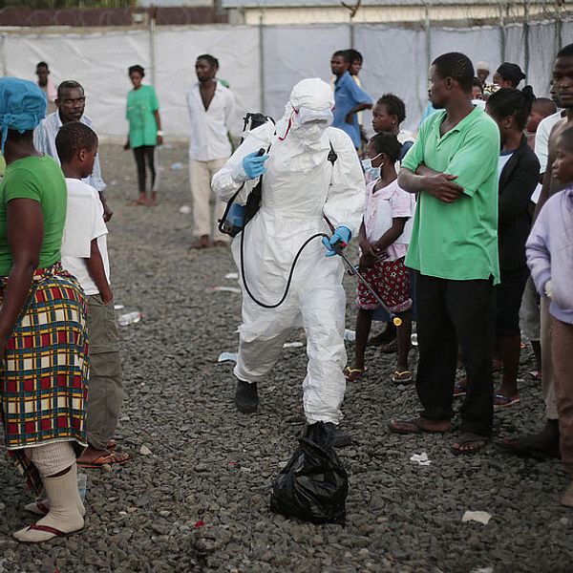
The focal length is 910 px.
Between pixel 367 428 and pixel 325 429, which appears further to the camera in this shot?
pixel 367 428

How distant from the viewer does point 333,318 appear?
4.94 m

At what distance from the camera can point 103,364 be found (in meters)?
4.60

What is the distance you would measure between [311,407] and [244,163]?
1359mm

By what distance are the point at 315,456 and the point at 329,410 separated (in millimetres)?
704

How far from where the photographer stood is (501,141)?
214 inches

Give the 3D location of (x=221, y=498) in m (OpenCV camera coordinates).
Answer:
(-0.32, 1.04, 4.45)

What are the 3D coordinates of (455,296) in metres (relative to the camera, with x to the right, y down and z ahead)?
(0.89, 0.05, 4.81)

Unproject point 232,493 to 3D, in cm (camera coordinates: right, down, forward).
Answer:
(-27, 103, 453)

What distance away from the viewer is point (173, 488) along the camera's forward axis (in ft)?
15.1

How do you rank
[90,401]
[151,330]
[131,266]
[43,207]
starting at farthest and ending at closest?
1. [131,266]
2. [151,330]
3. [90,401]
4. [43,207]

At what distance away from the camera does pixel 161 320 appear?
8.01 m

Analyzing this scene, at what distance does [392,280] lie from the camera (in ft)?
20.0

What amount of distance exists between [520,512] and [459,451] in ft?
2.25

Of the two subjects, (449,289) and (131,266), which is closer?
(449,289)

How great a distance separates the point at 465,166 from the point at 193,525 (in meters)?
2.21

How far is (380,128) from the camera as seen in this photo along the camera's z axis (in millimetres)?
6480

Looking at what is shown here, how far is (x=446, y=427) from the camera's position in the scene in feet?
17.0

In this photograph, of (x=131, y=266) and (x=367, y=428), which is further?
(x=131, y=266)

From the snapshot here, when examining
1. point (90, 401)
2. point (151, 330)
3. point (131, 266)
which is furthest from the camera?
point (131, 266)

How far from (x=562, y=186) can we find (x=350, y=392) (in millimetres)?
2082

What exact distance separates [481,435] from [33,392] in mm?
2450

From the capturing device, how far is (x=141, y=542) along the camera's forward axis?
4027mm
